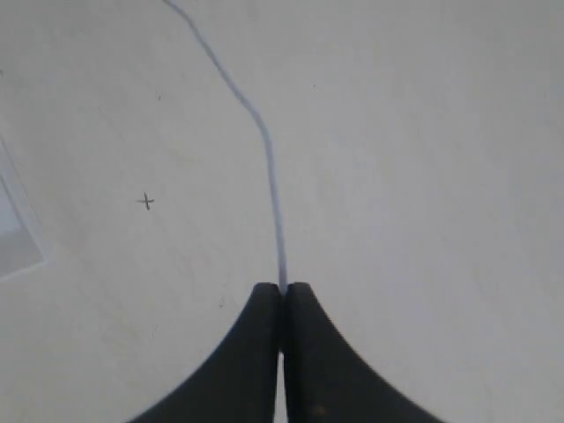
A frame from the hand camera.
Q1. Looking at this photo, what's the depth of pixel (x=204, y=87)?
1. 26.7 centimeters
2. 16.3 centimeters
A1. 1

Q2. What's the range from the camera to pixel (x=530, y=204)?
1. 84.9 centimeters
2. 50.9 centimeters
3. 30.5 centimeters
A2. 3

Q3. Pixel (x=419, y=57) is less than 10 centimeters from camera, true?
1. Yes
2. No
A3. 2

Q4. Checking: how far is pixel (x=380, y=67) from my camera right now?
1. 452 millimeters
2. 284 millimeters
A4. 2

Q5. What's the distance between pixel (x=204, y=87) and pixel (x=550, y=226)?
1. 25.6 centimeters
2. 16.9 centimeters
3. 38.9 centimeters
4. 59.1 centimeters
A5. 1

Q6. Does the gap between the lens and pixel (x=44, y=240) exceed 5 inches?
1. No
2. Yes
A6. 2

